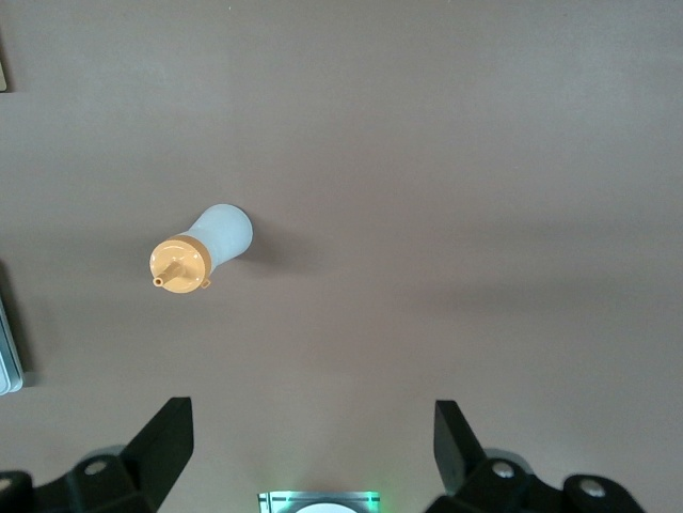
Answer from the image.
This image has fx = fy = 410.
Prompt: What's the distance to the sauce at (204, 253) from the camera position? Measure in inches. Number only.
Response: 15.3

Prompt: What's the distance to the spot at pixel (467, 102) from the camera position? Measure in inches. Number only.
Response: 19.3

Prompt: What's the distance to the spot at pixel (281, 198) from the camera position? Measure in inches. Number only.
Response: 20.7

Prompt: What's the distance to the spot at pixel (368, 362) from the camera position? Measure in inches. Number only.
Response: 23.4

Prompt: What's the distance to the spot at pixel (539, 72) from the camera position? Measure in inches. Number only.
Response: 18.8

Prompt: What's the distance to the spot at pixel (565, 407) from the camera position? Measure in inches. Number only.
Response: 23.9

